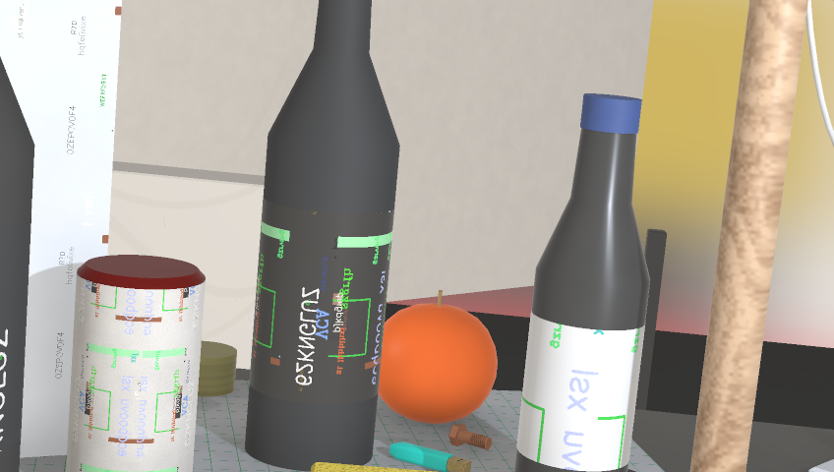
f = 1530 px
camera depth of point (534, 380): 796 mm.
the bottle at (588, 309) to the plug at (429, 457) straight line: 170 mm.
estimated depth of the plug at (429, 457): 893 mm.
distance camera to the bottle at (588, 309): 775 mm.
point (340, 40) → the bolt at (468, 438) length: 258 mm.
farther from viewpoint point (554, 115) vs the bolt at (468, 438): Point (554, 115).
